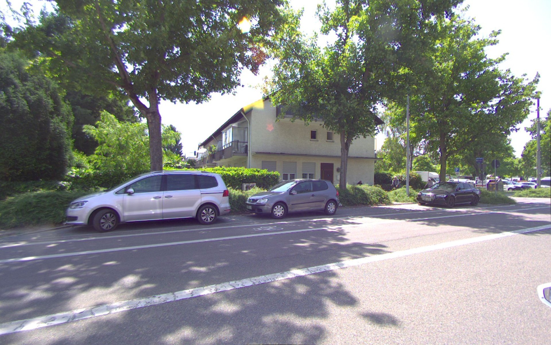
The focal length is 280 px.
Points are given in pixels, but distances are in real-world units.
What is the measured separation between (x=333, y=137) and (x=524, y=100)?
14.6 meters

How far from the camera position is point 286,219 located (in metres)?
10.1

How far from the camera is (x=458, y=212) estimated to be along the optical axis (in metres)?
12.2

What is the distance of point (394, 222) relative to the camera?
9352 millimetres

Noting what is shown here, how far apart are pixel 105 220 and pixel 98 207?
39cm

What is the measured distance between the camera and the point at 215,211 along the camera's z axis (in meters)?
9.48

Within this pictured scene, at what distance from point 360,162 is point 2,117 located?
23.8 meters

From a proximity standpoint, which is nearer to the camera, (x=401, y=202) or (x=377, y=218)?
(x=377, y=218)

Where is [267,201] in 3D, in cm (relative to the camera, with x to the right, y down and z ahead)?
(-37, 96, 1053)

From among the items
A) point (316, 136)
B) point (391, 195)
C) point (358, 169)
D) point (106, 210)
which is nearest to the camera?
point (106, 210)

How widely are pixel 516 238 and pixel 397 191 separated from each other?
1251cm

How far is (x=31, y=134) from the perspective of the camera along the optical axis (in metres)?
11.9

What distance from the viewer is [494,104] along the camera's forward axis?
68.3ft

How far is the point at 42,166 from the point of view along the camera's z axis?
1256 cm

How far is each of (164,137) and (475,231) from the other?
1413cm

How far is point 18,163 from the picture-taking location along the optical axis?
11726 millimetres

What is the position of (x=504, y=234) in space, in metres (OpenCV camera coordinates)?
(5.83, 1.47, 7.25)

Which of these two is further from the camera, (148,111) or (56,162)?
(56,162)

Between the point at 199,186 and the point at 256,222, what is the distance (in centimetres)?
219

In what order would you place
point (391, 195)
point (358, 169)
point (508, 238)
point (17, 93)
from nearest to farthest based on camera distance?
point (508, 238) → point (17, 93) → point (391, 195) → point (358, 169)

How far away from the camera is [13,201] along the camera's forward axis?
857 cm

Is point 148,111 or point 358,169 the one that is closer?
point 148,111

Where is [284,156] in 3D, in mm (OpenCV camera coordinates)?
(555, -1432, 23293)
